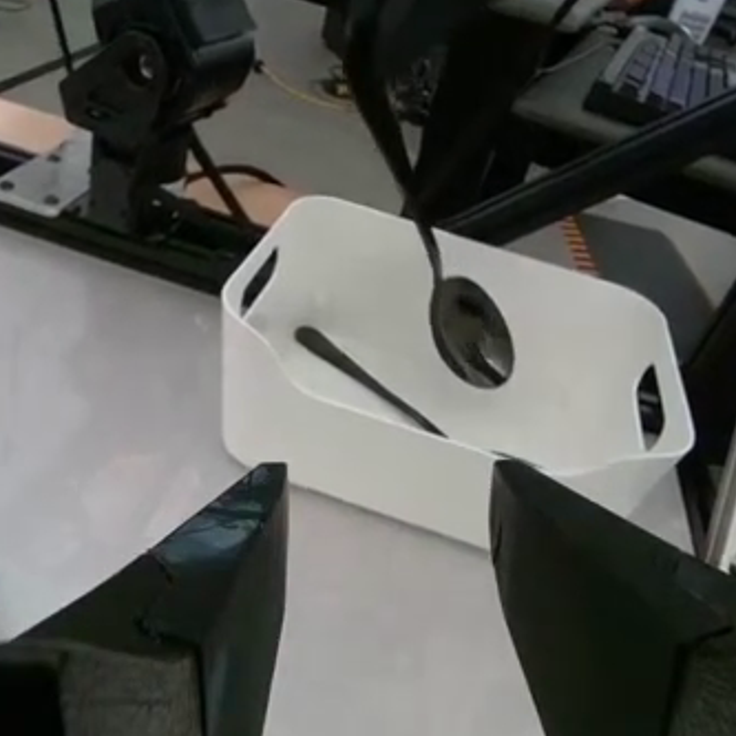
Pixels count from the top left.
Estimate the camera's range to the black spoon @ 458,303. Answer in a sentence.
Relative to the camera, the black spoon @ 458,303 sits at a depth of 14.9 inches.
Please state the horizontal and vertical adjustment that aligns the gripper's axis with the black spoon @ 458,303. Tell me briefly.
You'd move 2.6 inches to the right and 1.5 inches down.
